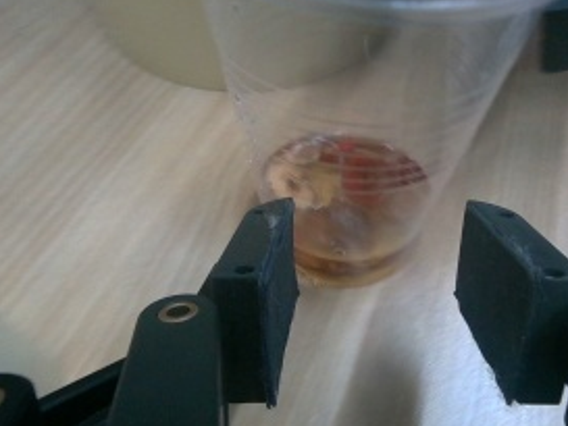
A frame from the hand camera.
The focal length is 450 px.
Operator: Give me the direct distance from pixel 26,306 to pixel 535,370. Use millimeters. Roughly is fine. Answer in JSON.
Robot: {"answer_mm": 134}
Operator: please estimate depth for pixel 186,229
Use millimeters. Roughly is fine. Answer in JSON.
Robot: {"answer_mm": 150}
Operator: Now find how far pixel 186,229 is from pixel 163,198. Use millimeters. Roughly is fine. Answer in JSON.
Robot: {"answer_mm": 16}
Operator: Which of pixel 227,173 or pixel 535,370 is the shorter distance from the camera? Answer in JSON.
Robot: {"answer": "pixel 535,370"}
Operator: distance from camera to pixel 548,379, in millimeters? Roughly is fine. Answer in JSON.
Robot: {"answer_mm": 72}
